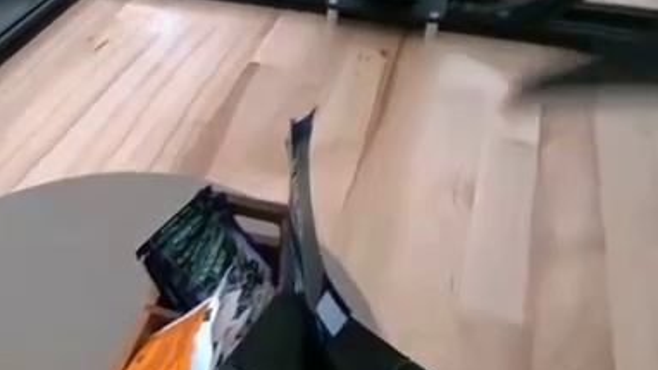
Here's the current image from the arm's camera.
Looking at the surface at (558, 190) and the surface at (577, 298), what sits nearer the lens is the surface at (577, 298).
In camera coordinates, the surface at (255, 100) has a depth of 524 millimeters.
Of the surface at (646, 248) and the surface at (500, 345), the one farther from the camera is the surface at (646, 248).
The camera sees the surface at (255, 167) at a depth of 456 millimeters.
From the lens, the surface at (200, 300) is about 294 millimeters away.
